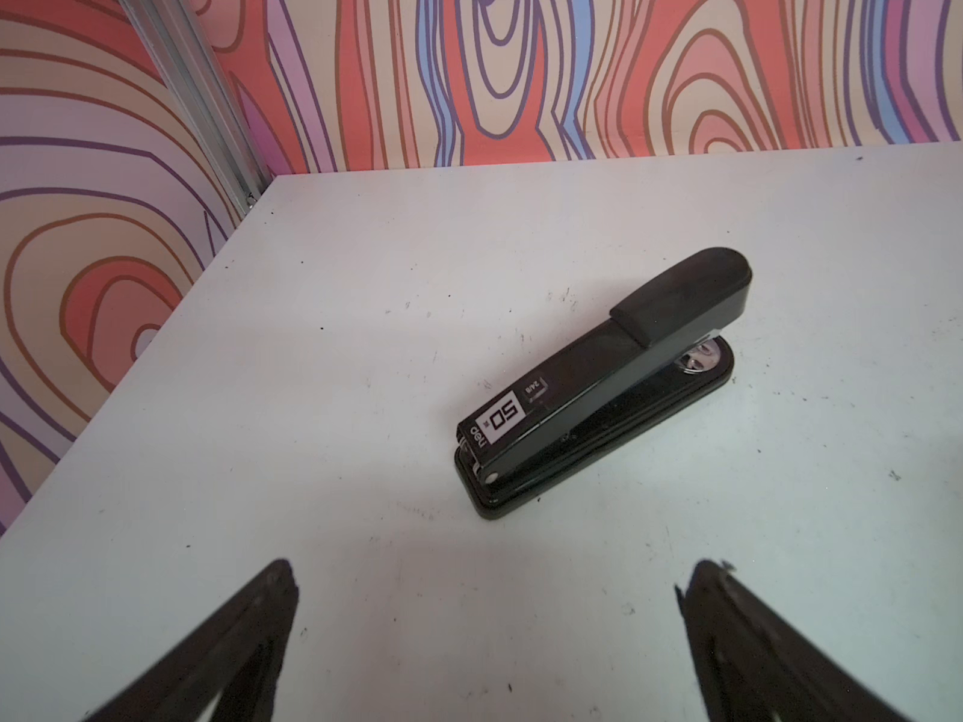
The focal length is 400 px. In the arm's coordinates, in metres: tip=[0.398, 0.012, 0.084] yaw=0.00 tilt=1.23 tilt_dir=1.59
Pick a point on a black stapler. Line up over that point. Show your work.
Black stapler: at (652, 359)
Going straight down, the gripper lands at: (504, 649)
Error right in the picture ≈ 0.068 m
Error up in the picture ≈ 0.088 m
Picture right, in the arm's axes = (cos(yaw), sin(yaw)) = (cos(0.00), sin(0.00)) = (1.000, 0.000)
Picture up, in the arm's axes = (-sin(yaw), cos(yaw)) = (0.000, 1.000)
Move = error right × picture right + error up × picture up = 0.068 × (1.000, 0.000) + 0.088 × (0.000, 1.000) = (0.068, 0.088) m
Goal = tip + move = (0.398, 0.012) + (0.068, 0.088) = (0.466, 0.100) m
Length of the move = √(0.068² + 0.088²) = 0.111 m
Lined up already (within 0.02 m)? 0.111 ≥ 0.02, so no
